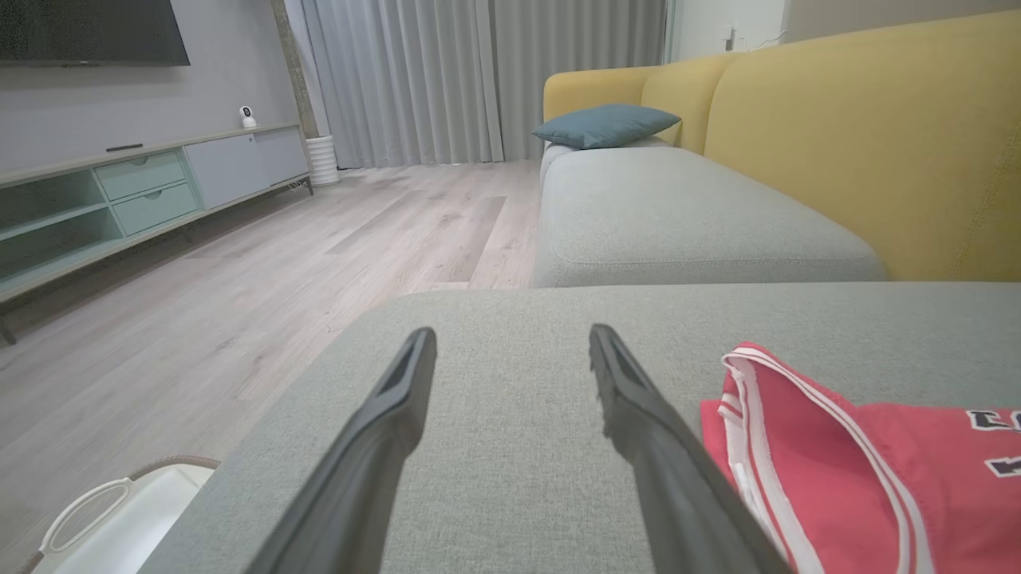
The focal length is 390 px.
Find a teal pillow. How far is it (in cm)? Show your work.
Location: (615, 124)
Edge pixels: (535, 135), (678, 117)
Size in the image = √((678 - 535)² + (135 - 117)²) = 144 px
Physical size ≈ 63.0 cm
Depth = focal length × physical size / size in the image = 390 × 63.0 / 144 = 170.6 cm
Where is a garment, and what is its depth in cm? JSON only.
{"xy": [877, 485], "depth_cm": 18.7}
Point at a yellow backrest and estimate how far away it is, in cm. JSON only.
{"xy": [866, 118], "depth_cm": 68.6}
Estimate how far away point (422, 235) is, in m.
1.871
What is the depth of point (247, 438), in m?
0.321
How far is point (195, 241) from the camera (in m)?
2.055
